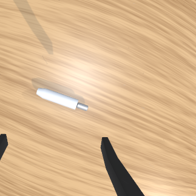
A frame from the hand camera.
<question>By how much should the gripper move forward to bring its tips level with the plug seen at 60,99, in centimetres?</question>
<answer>5.0</answer>
